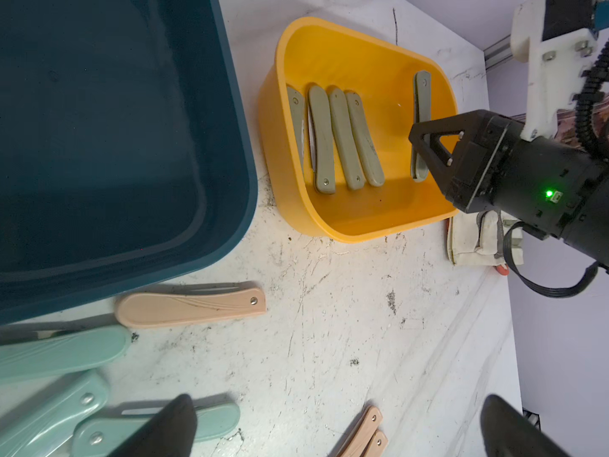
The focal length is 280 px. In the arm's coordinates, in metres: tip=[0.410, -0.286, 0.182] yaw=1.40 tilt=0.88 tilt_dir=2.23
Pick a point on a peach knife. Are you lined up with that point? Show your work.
Peach knife: at (189, 306)
Where the gripper would land if lowered vertically: (211, 345)
Offset right in the image ~ -0.018 m
Offset up in the image ~ 0.028 m
Image right, in the arm's axes = (cos(yaw), sin(yaw)) = (cos(1.40), sin(1.40)) = (0.170, 0.985)
Image up, in the arm's axes = (-sin(yaw), cos(yaw)) = (-0.985, 0.170)
Move = offset right * image right + offset up * image up = -0.018 * (0.170, 0.985) + 0.028 * (-0.985, 0.170) = (-0.031, -0.013) m
New position = tip + move = (0.410, -0.286) + (-0.031, -0.013) = (0.379, -0.299) m
Distance to move = sqrt((-0.031)**2 + (-0.013)**2) = 0.034 m
Lined up (within 0.02 m)? 0.034 >= 0.02, so no
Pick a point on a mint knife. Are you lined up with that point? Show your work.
Mint knife: at (31, 358)
Where the gripper would land if lowered vertically: (211, 345)
Offset right in the image ~ -0.094 m
Offset up in the image ~ 0.004 m
Image right, in the arm's axes = (cos(yaw), sin(yaw)) = (cos(1.40), sin(1.40)) = (0.170, 0.985)
Image up, in the arm's axes = (-sin(yaw), cos(yaw)) = (-0.985, 0.170)
Move = offset right * image right + offset up * image up = -0.094 * (0.170, 0.985) + 0.004 * (-0.985, 0.170) = (-0.020, -0.092) m
New position = tip + move = (0.410, -0.286) + (-0.020, -0.092) = (0.390, -0.378) m
Distance to move = sqrt((-0.020)**2 + (-0.092)**2) = 0.094 m
Lined up (within 0.02 m)? 0.094 >= 0.02, so no
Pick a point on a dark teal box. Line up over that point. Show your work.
Dark teal box: at (224, 131)
Where the gripper would land if lowered vertically: (211, 345)
Offset right in the image ~ -0.013 m, after correcting for the viewing angle (in raw pixels, the point is right of the landing spot)
Offset up in the image ~ 0.135 m
Image right, in the arm's axes = (cos(yaw), sin(yaw)) = (cos(1.40), sin(1.40)) = (0.170, 0.985)
Image up, in the arm's axes = (-sin(yaw), cos(yaw)) = (-0.985, 0.170)
Move = offset right * image right + offset up * image up = -0.013 * (0.170, 0.985) + 0.135 * (-0.985, 0.170) = (-0.135, 0.010) m
New position = tip + move = (0.410, -0.286) + (-0.135, 0.010) = (0.275, -0.276) m
Distance to move = sqrt((-0.135)**2 + 0.010**2) = 0.135 m
Lined up before moving (within 0.02 m)? 0.135 >= 0.02, so no
